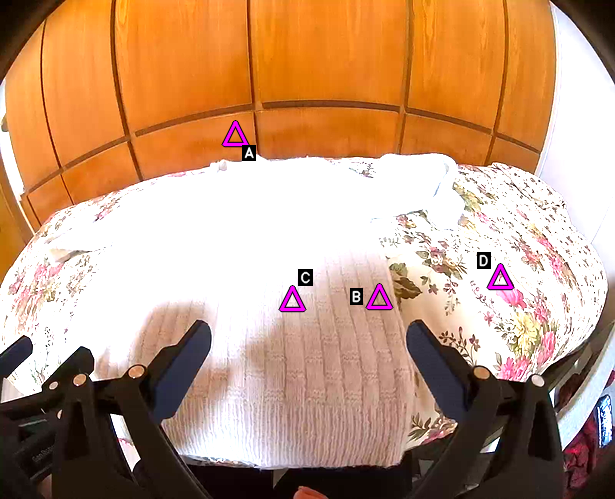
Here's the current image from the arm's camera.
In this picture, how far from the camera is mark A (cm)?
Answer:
53.1 cm
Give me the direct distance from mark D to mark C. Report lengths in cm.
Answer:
29.9 cm
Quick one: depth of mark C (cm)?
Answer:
23.4 cm
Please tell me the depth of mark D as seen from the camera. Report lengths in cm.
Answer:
26.0 cm
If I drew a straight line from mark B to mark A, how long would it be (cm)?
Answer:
53.4 cm
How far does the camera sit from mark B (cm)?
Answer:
23.7 cm
